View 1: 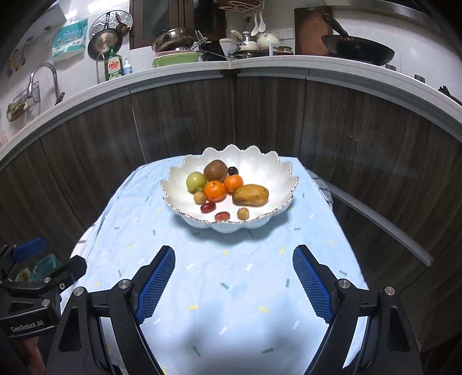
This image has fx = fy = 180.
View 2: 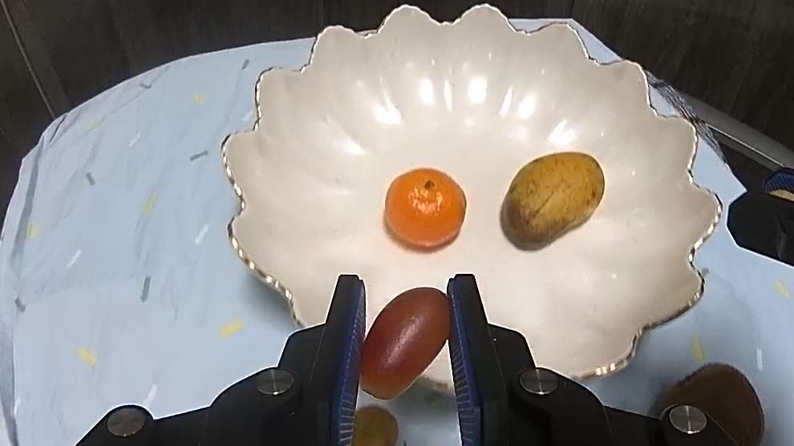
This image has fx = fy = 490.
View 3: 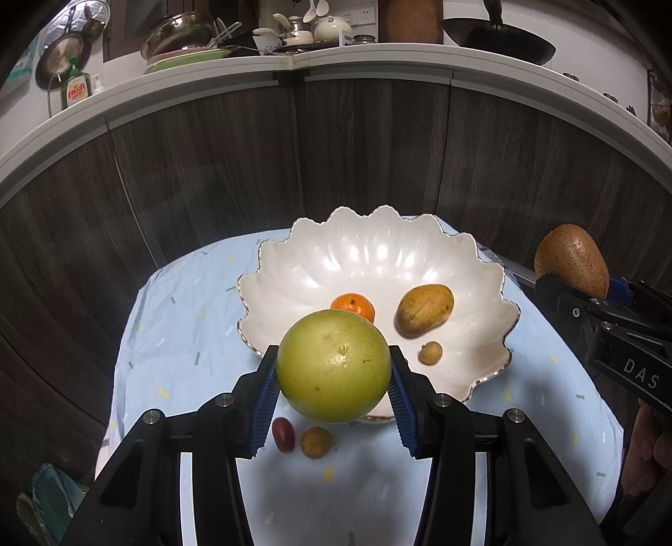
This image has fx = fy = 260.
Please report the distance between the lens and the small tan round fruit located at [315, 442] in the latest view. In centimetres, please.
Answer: About 17.8 cm.
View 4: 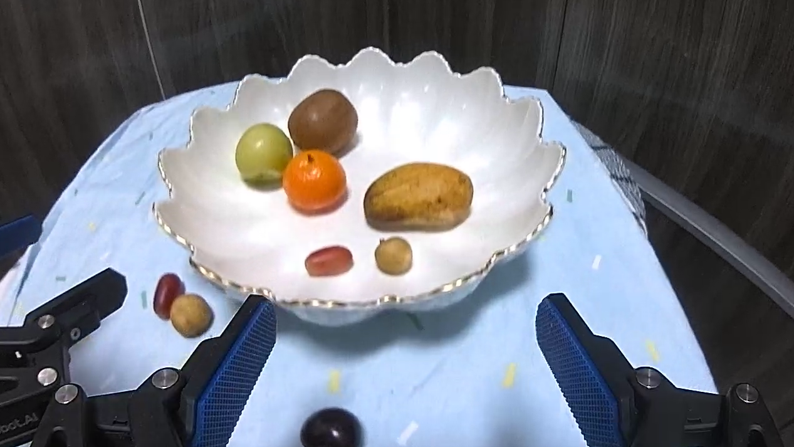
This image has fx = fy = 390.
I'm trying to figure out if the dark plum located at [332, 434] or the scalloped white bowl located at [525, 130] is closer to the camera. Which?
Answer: The dark plum.
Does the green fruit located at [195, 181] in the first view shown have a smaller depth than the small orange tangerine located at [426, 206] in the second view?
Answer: No.
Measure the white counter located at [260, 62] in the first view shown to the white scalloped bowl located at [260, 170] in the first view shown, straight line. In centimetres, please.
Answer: About 40.7 cm.
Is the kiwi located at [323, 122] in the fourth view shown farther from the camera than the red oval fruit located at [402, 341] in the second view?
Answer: Yes.
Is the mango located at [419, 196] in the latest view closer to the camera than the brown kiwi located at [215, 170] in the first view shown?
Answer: Yes.
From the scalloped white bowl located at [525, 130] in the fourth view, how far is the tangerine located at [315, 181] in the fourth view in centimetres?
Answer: About 15.9 cm.
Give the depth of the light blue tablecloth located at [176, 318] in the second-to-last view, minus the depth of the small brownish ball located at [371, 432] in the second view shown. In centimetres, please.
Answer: 8.6 cm.
